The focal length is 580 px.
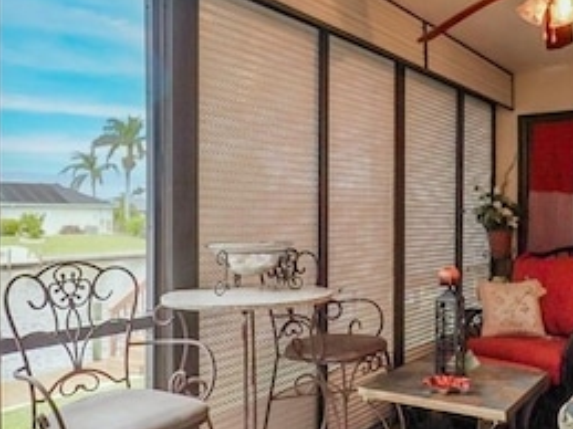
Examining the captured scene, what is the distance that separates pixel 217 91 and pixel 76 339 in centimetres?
110

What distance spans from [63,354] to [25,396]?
168 millimetres

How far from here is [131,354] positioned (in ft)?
7.26

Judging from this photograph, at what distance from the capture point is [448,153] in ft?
13.4

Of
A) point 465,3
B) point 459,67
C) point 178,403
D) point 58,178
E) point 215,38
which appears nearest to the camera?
point 178,403

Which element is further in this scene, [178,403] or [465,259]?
[465,259]

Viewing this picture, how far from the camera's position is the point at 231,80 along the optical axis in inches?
98.9

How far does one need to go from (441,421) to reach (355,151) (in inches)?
58.5

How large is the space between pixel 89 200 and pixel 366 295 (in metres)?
1.66

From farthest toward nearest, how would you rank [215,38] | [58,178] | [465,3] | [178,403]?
[465,3] > [215,38] > [58,178] > [178,403]

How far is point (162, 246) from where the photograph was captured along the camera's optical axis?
2278 millimetres

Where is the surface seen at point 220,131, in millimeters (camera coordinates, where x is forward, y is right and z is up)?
(2451, -255, 344)

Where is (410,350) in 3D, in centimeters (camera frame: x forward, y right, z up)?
(356, 81, -86)

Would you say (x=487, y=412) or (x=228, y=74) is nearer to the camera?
(x=487, y=412)

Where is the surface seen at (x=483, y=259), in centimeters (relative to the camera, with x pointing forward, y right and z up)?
(447, 161, -37)

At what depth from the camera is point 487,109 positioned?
4603 mm

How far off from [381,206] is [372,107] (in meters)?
0.59

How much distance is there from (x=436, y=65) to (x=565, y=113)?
1439 mm

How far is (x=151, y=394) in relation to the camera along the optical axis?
1.82 metres

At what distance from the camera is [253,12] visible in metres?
2.61

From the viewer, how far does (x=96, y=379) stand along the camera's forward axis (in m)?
2.10

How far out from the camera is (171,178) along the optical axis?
2270mm
